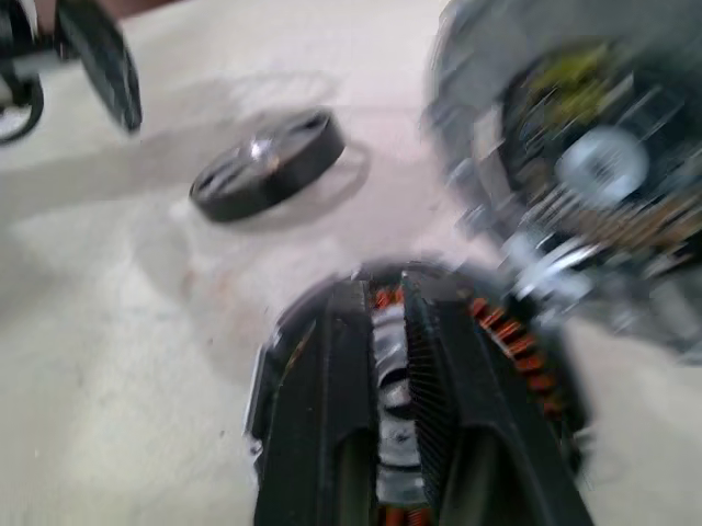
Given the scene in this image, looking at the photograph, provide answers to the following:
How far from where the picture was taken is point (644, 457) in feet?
0.381

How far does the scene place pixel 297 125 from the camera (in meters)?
0.234

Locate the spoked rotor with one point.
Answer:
(267, 163)

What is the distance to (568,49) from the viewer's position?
77mm

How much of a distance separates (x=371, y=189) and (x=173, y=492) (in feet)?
0.510

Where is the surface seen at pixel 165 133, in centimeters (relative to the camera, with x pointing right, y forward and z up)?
(-13.1, 31.8, 9.6)

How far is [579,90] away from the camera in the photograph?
0.267 feet

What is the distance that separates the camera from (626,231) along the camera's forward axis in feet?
0.296

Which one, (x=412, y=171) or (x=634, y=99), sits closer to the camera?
(x=634, y=99)

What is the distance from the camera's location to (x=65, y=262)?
0.243 metres

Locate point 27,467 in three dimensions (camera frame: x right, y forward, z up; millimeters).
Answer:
(-119, 162, -77)

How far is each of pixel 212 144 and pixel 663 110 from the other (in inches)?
10.41

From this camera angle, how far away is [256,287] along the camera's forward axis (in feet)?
0.641

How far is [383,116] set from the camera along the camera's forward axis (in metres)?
0.262

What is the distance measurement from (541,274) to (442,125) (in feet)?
0.145

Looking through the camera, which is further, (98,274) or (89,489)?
(98,274)

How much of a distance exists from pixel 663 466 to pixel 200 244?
0.667 ft

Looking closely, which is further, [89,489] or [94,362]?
[94,362]
